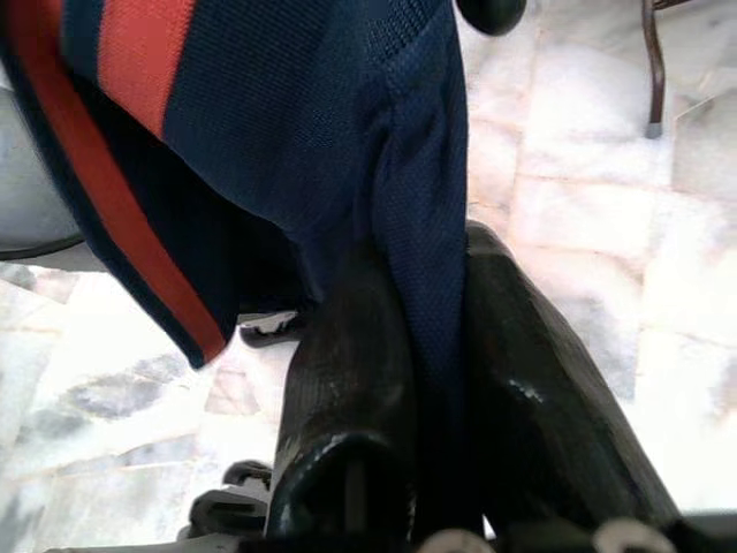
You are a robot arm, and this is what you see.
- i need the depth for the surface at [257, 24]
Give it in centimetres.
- 7.8 cm.
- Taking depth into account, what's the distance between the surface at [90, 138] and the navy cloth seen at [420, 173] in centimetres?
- 8.9 cm.
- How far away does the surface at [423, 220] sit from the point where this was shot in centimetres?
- 6.7 cm.
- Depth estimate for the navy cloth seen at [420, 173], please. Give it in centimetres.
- 6.9 cm.
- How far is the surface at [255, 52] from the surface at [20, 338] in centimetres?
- 112.7 cm.
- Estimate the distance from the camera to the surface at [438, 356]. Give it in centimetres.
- 6.1 cm.
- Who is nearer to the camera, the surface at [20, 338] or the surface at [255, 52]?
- The surface at [255, 52].
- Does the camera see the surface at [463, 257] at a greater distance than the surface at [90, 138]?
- No.
